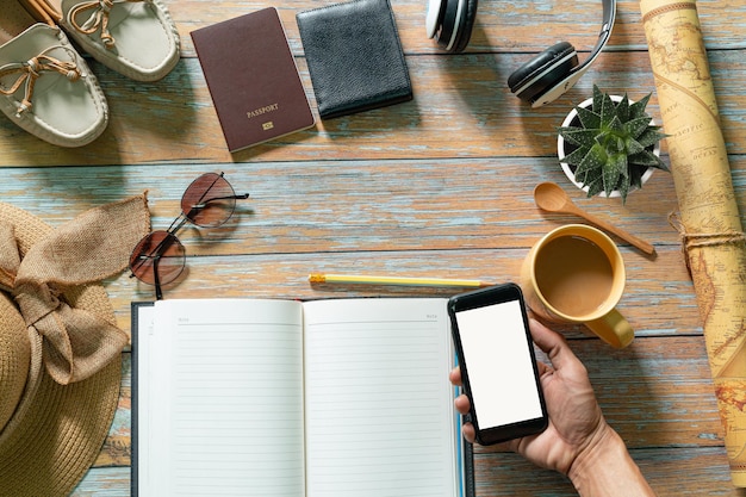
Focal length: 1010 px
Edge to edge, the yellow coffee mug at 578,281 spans 97 mm.
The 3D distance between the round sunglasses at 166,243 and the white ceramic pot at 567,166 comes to 397 mm.
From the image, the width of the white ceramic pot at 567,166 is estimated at 97 mm.
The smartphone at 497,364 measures 68 mm across.
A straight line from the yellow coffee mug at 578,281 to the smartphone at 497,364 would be 112 mm long.
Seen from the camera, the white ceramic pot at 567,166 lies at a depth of 984 mm.
